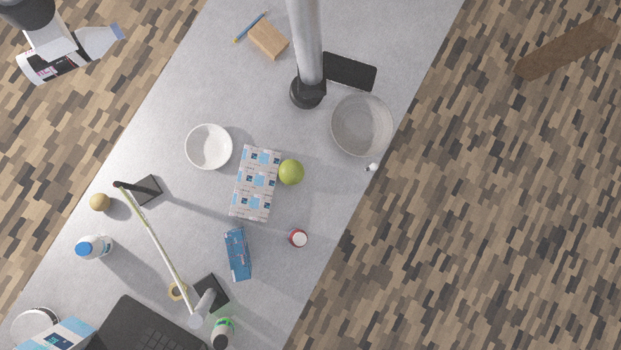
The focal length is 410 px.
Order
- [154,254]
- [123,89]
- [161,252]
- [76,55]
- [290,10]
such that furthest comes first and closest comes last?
[123,89] → [154,254] → [161,252] → [76,55] → [290,10]

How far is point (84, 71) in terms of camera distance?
1.639 meters

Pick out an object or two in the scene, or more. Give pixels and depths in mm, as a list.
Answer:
- pencil (249,27): 1013 mm
- box (255,183): 952 mm
- bottle (223,333): 847 mm

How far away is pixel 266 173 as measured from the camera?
0.957 m

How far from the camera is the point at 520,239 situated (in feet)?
5.974

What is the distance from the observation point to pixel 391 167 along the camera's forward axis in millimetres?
1772

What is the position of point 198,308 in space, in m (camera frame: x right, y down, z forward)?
(-0.203, 0.242, 0.739)

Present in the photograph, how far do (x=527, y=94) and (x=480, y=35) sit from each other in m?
0.350

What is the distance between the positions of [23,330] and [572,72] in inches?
90.25

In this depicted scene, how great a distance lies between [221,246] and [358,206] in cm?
87.7

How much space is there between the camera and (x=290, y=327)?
0.968 metres

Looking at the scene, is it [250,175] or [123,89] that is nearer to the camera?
[250,175]

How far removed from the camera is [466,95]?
185.1cm

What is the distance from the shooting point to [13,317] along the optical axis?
892 millimetres

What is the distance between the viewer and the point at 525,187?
6.061 ft

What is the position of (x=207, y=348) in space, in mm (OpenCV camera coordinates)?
(-230, 388, 908)

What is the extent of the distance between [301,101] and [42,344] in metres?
0.717

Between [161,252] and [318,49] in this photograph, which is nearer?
[318,49]
